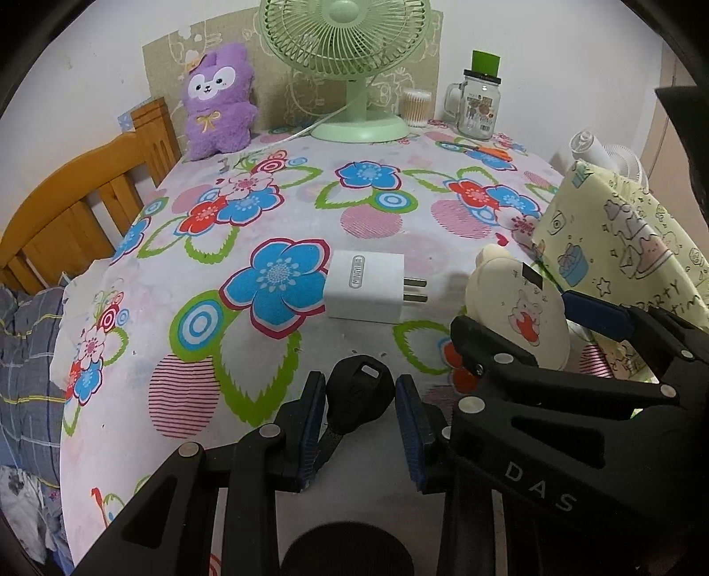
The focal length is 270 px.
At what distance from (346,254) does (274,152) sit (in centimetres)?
29.6

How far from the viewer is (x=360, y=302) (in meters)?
0.152

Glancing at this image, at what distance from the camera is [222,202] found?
0.860 feet

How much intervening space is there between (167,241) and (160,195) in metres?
0.153

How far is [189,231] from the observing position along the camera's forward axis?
9.13 inches

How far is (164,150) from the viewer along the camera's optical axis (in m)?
0.366

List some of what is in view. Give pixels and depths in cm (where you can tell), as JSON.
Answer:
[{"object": "white plug charger", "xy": [366, 286], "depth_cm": 15.3}, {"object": "cotton-swab tub", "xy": [417, 107], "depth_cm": 40.2}, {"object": "green fan", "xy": [355, 67]}, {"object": "glass mug jar", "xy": [479, 107]}, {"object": "purple plush", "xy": [220, 111], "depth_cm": 31.1}]

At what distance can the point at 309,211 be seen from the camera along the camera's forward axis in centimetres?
24.0

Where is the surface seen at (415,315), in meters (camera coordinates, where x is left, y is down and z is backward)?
(-0.037, 0.003, -0.171)

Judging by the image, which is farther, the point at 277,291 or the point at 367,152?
the point at 367,152

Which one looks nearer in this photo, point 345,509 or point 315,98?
point 345,509

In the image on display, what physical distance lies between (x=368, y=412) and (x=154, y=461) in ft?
0.433

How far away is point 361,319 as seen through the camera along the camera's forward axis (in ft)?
0.543

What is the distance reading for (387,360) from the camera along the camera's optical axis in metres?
0.152

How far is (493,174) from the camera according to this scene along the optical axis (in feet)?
1.018

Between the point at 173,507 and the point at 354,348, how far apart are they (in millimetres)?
126

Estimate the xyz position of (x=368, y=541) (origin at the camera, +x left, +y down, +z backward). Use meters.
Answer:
(-0.004, 0.092, -0.079)

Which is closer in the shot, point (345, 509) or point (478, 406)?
point (478, 406)
